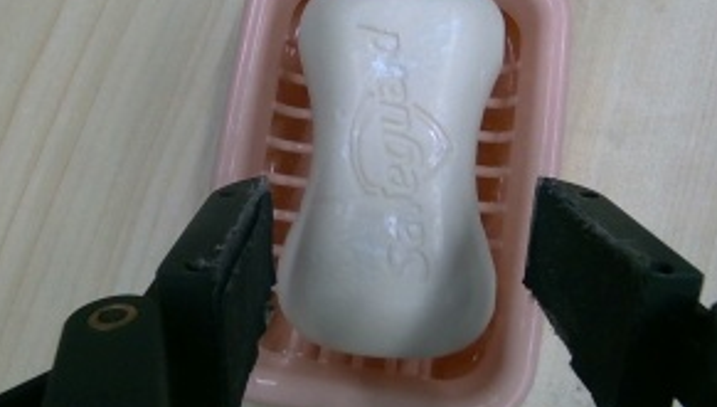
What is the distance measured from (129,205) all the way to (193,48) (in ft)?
0.179

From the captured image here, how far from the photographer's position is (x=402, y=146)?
0.117 meters

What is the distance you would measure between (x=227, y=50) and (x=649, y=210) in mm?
139

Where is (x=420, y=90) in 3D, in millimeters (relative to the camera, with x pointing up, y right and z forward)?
(25, 14, 118)

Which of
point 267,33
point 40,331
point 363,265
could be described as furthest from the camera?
point 40,331

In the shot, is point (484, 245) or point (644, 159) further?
point (644, 159)

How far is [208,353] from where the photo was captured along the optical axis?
0.072 meters

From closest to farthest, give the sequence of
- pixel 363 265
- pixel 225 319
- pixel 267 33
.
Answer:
pixel 225 319, pixel 363 265, pixel 267 33

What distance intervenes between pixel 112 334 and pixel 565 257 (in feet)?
0.223

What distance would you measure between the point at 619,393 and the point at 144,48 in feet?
0.538

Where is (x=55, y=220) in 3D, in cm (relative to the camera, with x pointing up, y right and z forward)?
(-0.5, -9.7, 17.0)

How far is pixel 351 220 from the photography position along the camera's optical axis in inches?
4.58

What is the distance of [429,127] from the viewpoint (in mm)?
118

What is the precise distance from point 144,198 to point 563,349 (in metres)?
0.135

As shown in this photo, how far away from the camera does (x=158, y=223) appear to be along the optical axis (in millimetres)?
167

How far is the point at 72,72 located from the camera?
17.4cm

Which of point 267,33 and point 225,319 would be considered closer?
point 225,319

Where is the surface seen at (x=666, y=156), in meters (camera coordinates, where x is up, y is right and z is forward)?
(0.014, 0.092, 0.160)

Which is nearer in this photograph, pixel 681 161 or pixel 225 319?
pixel 225 319

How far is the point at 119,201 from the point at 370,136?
9.5 cm

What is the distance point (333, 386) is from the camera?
0.130 m

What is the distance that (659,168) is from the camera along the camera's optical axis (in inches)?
6.28

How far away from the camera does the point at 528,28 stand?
136 millimetres
